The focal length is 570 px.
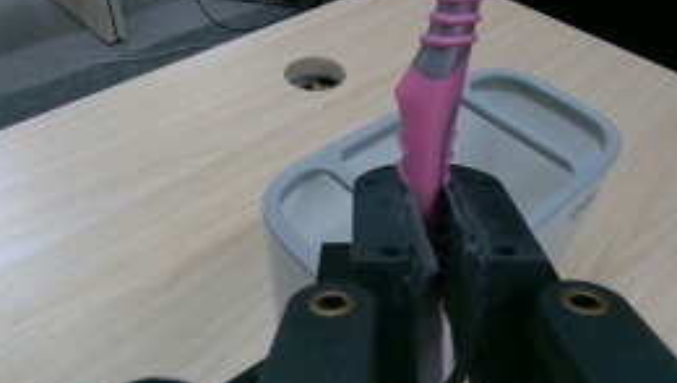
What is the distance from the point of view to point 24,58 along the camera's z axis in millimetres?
1581

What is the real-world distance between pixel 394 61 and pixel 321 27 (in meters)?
0.081

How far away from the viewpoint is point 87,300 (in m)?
0.296

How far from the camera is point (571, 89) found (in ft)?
1.492

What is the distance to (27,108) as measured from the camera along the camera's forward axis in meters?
1.426

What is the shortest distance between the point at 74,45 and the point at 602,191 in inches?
64.22

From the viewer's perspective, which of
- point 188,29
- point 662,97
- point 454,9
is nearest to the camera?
point 454,9

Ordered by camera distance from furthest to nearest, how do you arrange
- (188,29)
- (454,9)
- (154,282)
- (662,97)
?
(188,29) → (662,97) → (154,282) → (454,9)

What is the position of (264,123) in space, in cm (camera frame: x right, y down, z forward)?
(-5.2, -4.9, 40.6)

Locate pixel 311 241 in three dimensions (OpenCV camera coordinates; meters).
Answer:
(-0.010, 0.018, 0.212)

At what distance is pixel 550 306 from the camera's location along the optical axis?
0.068 metres

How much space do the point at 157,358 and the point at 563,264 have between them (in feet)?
0.746

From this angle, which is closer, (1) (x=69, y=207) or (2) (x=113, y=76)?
(1) (x=69, y=207)

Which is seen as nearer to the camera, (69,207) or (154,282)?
(154,282)

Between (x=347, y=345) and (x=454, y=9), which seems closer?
(x=347, y=345)

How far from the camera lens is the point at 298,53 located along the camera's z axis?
1.560 feet

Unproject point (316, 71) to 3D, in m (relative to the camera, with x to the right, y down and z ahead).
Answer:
(-0.018, -0.103, 0.481)

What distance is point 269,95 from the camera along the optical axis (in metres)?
0.430

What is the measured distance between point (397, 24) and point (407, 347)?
48.3cm

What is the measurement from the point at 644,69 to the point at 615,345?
505 mm

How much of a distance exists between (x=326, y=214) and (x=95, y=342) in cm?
14.4

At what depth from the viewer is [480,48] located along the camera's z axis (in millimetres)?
494

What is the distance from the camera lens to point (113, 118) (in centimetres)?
40.2
